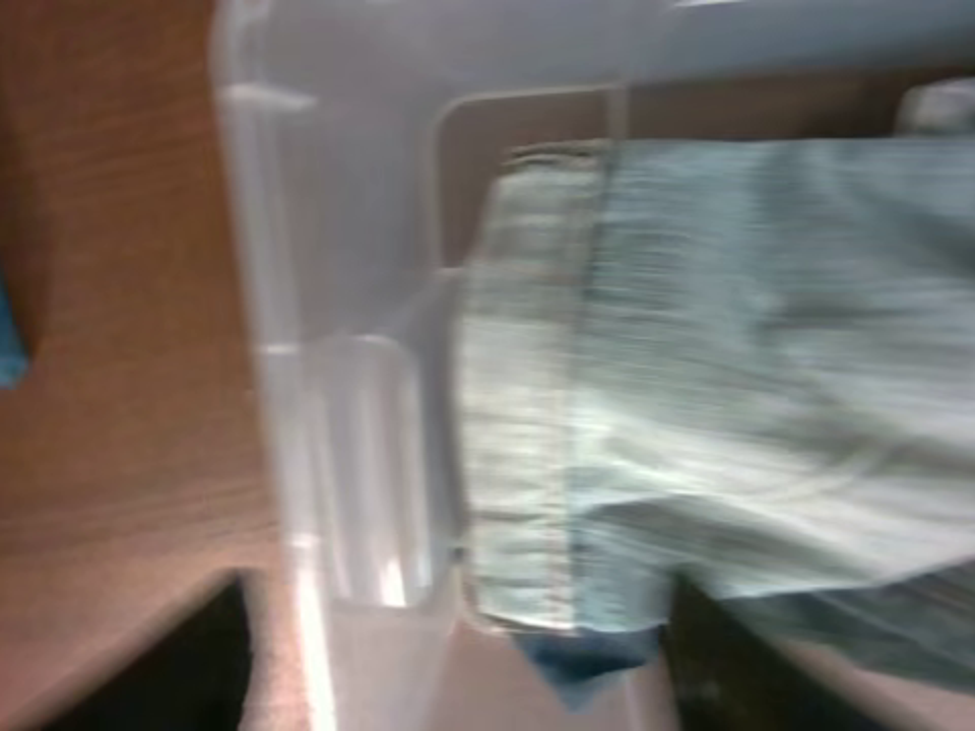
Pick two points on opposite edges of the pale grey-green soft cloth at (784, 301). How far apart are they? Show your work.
Actual size ≈ 13.1 cm
Endpoints: (781, 143), (792, 589)
Size in pixels = √((792 − 781)² + (589 − 143)²) = 446 px
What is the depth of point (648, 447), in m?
0.195
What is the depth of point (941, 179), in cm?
16.8
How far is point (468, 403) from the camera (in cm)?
21.0
